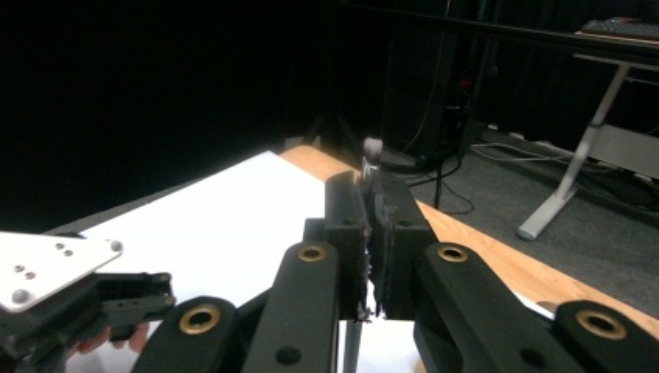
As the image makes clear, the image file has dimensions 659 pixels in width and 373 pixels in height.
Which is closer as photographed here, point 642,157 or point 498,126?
point 642,157

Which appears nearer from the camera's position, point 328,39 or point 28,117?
point 28,117

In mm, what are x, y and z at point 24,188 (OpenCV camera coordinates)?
(-858, 8, 944)

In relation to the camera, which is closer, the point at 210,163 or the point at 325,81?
the point at 210,163

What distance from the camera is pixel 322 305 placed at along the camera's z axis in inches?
2.25

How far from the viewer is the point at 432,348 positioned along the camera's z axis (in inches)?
2.77

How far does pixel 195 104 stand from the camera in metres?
1.222

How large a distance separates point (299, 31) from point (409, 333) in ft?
4.489

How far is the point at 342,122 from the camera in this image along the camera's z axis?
1.657 meters

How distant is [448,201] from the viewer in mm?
1600

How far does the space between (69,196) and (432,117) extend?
146.5 centimetres

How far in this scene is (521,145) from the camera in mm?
2012

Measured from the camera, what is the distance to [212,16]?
1.133 meters

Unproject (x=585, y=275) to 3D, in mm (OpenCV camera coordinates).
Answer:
(938, 329, 1227)

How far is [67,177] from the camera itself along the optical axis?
1.009 meters

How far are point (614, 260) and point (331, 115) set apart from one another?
51.27 inches

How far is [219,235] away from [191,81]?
0.868 metres
